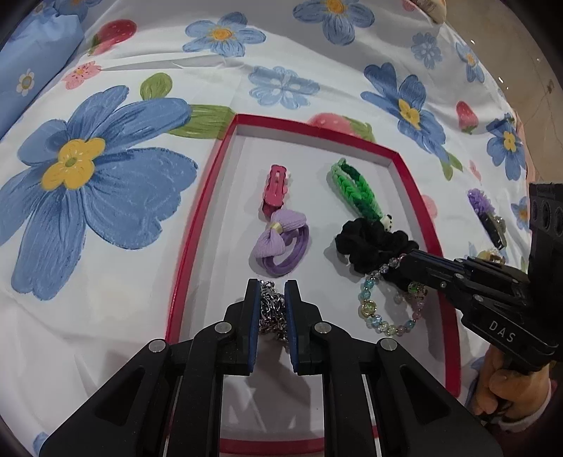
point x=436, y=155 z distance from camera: 339 mm.
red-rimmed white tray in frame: Yes.
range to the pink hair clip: 183 mm.
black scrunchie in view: Yes.
